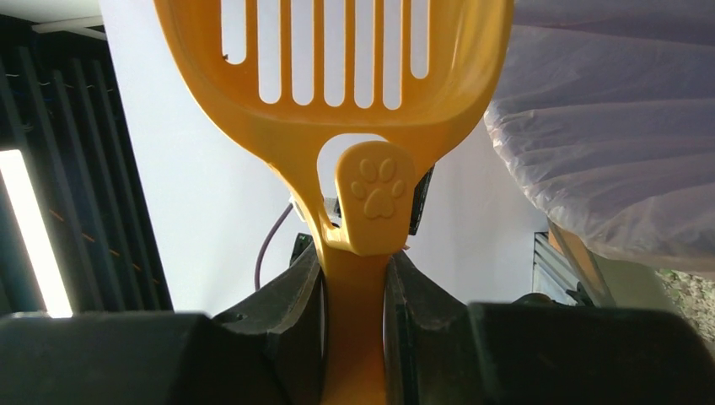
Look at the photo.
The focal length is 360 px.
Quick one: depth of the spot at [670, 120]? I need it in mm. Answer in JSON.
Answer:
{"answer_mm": 143}
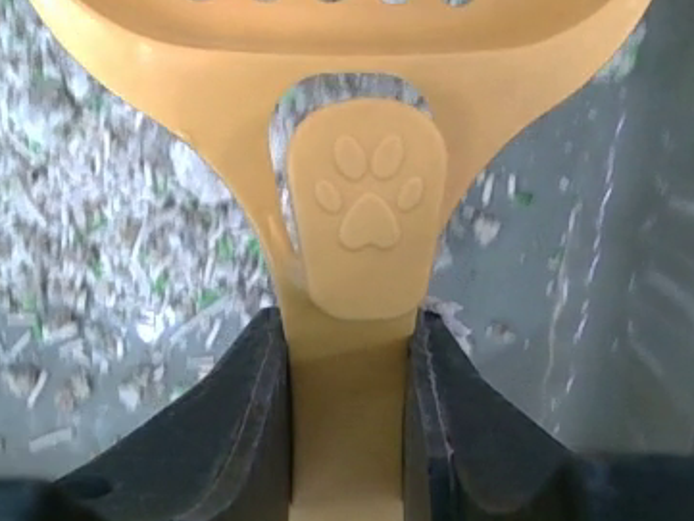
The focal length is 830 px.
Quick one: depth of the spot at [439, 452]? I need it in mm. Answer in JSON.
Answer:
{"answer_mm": 84}
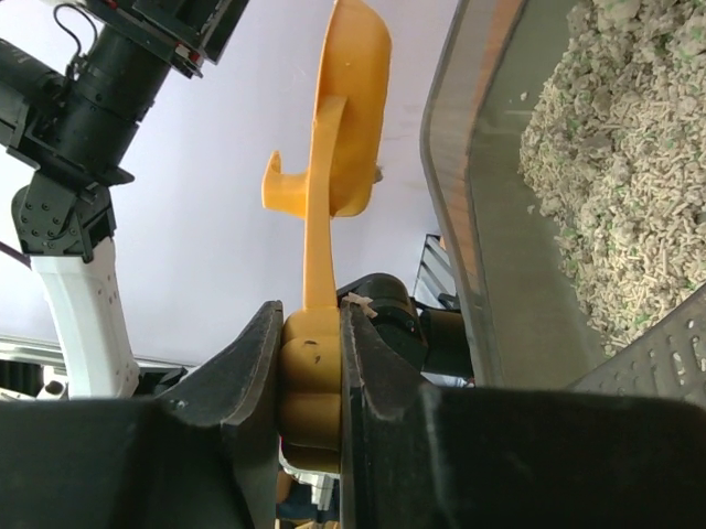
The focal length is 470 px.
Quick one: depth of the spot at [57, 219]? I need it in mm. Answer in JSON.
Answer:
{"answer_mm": 370}
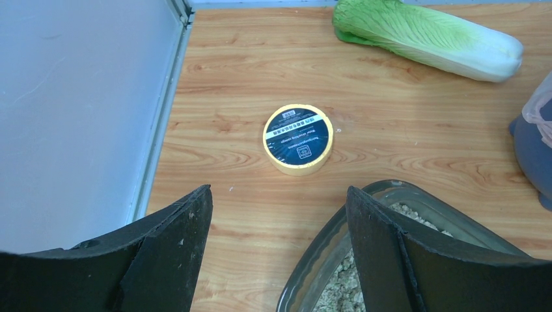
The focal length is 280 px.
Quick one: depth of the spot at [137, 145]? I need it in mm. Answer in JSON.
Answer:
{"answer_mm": 505}
